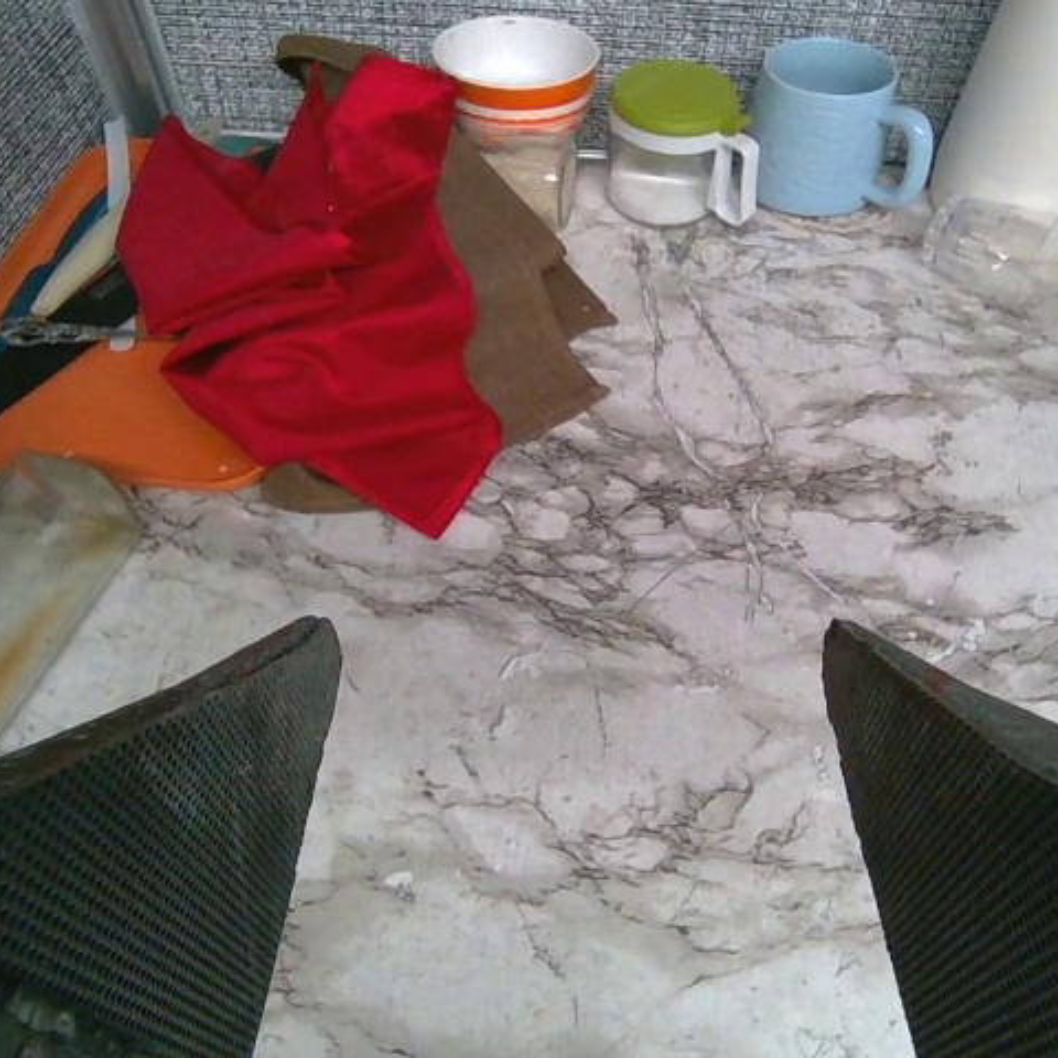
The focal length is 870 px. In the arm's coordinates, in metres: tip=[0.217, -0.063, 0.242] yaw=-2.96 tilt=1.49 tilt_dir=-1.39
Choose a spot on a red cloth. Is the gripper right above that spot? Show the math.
Red cloth: pixel (314, 281)
Spot straight below the gripper: (546, 920)
Gap right in the picture ≈ -0.137 m
Gap up in the picture ≈ 0.320 m
Picture right, in the arm's axes = (cos(yaw), sin(yaw)) = (cos(-2.96), sin(-2.96)) = (-0.984, -0.181)
Picture up, in the arm's axes = (-sin(yaw), cos(yaw)) = (0.181, -0.984)
Move = gap right × picture right + gap up × picture up = -0.137 × (-0.984, -0.181) + 0.320 × (0.181, -0.984) = (0.193, -0.290) m
New position = tip + move = (0.217, -0.063) + (0.193, -0.290) = (0.410, -0.353) m
Distance to move = √(0.193² + (-0.290)²) = 0.348 m
Lined up (within 0.02 m)? 0.348 ≥ 0.02, so no
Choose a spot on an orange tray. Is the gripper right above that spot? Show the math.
Orange tray: pixel (109, 413)
Spot straight below the gripper: (546, 920)
Gap right in the picture ≈ -0.253 m
Gap up in the picture ≈ 0.262 m
Picture right, in the arm's axes = (cos(yaw), sin(yaw)) = (cos(-2.96), sin(-2.96)) = (-0.984, -0.181)
Picture up, in the arm's axes = (-sin(yaw), cos(yaw)) = (0.181, -0.984)
Move = gap right × picture right + gap up × picture up = -0.253 × (-0.984, -0.181) + 0.262 × (0.181, -0.984) = (0.296, -0.212) m
New position = tip + move = (0.217, -0.063) + (0.296, -0.212) = (0.513, -0.275) m
Distance to move = √(0.296² + (-0.212)²) = 0.364 m
Lined up (within 0.02 m)? 0.364 ≥ 0.02, so no
